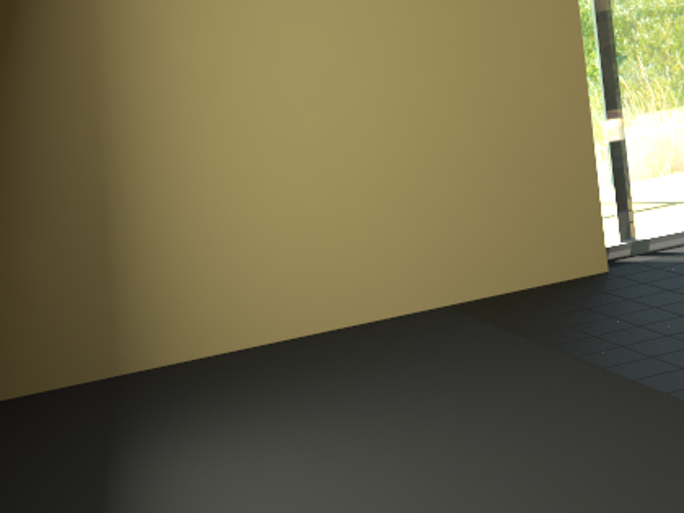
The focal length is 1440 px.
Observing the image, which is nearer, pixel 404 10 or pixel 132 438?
pixel 132 438

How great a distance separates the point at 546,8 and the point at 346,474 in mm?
2155

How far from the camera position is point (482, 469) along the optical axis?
3.33 m

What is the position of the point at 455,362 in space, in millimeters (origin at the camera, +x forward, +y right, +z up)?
(4242, 329, -305)

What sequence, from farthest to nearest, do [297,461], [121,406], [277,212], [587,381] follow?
[277,212] > [121,406] > [587,381] > [297,461]

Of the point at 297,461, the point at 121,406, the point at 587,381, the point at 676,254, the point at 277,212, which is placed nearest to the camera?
the point at 297,461

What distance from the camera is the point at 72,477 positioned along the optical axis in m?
3.64

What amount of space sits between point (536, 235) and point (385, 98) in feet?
2.44

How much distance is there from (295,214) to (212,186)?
0.30 meters

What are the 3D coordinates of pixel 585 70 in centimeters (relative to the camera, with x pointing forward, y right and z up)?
(502, 85, 65)

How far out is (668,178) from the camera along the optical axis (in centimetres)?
539

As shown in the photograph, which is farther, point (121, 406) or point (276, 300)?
point (276, 300)

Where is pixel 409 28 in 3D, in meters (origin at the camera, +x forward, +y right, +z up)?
(4.77, 0.23, 0.76)

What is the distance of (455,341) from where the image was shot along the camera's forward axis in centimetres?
448

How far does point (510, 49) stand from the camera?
4.90 metres

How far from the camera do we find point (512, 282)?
502 centimetres

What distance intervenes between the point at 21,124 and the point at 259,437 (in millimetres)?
1298

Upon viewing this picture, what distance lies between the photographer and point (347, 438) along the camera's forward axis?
12.0ft

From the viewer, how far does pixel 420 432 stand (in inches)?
144

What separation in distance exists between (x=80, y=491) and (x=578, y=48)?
243 centimetres

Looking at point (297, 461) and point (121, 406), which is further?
point (121, 406)

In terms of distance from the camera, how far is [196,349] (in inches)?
183

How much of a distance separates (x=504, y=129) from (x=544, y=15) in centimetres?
42
